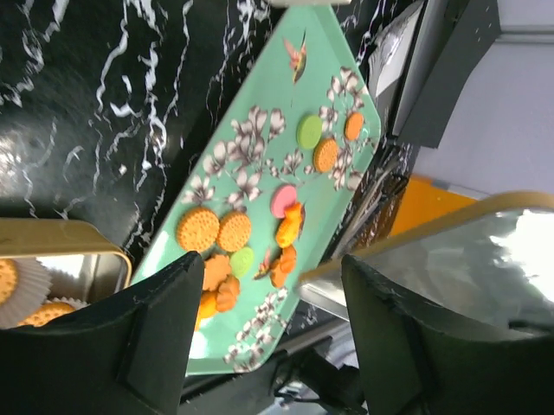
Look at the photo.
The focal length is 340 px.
The mint-green tray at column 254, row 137 is positioned to the gripper's left.
The left/right displacement of the orange cookie at column 199, row 225 relative to the tool tip is 8 cm to the left.
Along where the gripper points, the separation between its tips and the mint-green tray is 22 cm.
